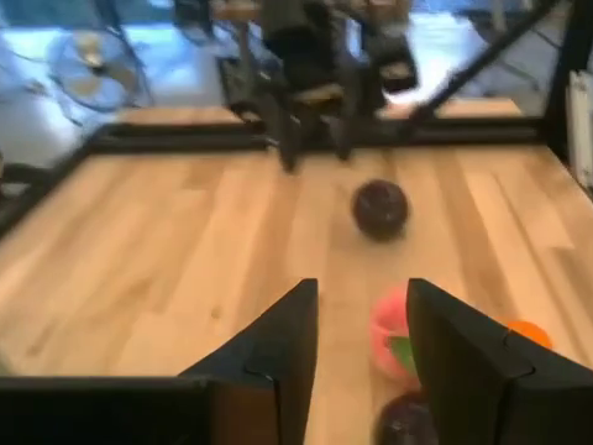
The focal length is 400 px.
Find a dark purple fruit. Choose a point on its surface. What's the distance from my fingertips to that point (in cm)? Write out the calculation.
Where the fingertips would meet: at (369, 297), depth: about 11.0 cm
Dark purple fruit: at (381, 208), depth: about 43.7 cm
Ahead = object depth - fingertip depth = 43.7 - 11.0 = 32.7 cm
Right of the fingertips: about 4.3 cm
Down from the fingertips: about -3.9 cm
Distance = sqrt(ahead^2 + right^2 + down^2) = sqrt(32.7^2 + 4.3^2 + (-3.9)^2) = 33.2 cm
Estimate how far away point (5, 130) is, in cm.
322.0
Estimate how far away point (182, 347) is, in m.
0.359
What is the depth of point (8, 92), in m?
3.858
